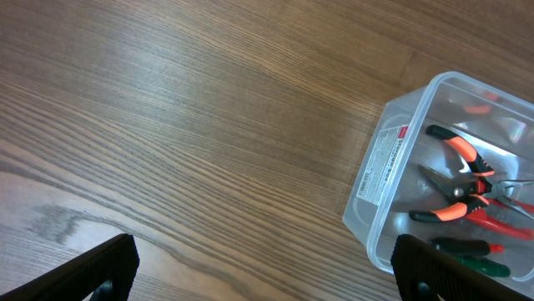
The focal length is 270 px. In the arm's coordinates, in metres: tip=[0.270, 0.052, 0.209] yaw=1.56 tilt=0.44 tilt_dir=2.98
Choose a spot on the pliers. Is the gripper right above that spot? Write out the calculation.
Pliers: at (470, 196)
Spot straight below the gripper: (251, 176)
Offset right in the image: about 0.264 m
Offset up in the image: about -0.021 m
Image right, in the arm's axes = (cos(yaw), sin(yaw)) = (cos(1.56), sin(1.56)) = (0.011, 1.000)
Image up, in the arm's axes = (-sin(yaw), cos(yaw)) = (-1.000, 0.011)
Move = offset right * image right + offset up * image up = 0.264 * (0.011, 1.000) + (-0.021) * (-1.000, 0.011) = (0.024, 0.264) m
Target = tip + move = (0.270, 0.052) + (0.024, 0.264) = (0.294, 0.316) m
Distance to move = sqrt(0.024^2 + 0.264^2) = 0.265 m
Lined up (within 0.02 m)? 0.265 >= 0.02, so no
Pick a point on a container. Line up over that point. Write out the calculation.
Container: at (392, 189)
Spot straight below the gripper: (251, 176)
Offset right in the image: about 0.117 m
Offset up in the image: about 0.001 m
Image right, in the arm's axes = (cos(yaw), sin(yaw)) = (cos(1.56), sin(1.56)) = (0.011, 1.000)
Image up, in the arm's axes = (-sin(yaw), cos(yaw)) = (-1.000, 0.011)
Move = offset right * image right + offset up * image up = 0.117 * (0.011, 1.000) + 0.001 * (-1.000, 0.011) = (0.000, 0.117) m
Target = tip + move = (0.270, 0.052) + (0.000, 0.117) = (0.270, 0.169) m
Distance to move = sqrt(0.000^2 + 0.117^2) = 0.117 m
Lined up before moving (within 0.02 m)? 0.117 >= 0.02, so no
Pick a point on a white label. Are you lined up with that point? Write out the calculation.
White label: at (390, 138)
Spot straight below the gripper: (251, 176)
Offset right in the image: about 0.135 m
Offset up in the image: about 0.045 m
Image right, in the arm's axes = (cos(yaw), sin(yaw)) = (cos(1.56), sin(1.56)) = (0.011, 1.000)
Image up, in the arm's axes = (-sin(yaw), cos(yaw)) = (-1.000, 0.011)
Move = offset right * image right + offset up * image up = 0.135 * (0.011, 1.000) + 0.045 * (-1.000, 0.011) = (-0.044, 0.135) m
Target = tip + move = (0.270, 0.052) + (-0.044, 0.135) = (0.226, 0.187) m
Distance to move = sqrt((-0.044)^2 + 0.135^2) = 0.142 m
Lined up (within 0.02 m)? 0.142 >= 0.02, so no
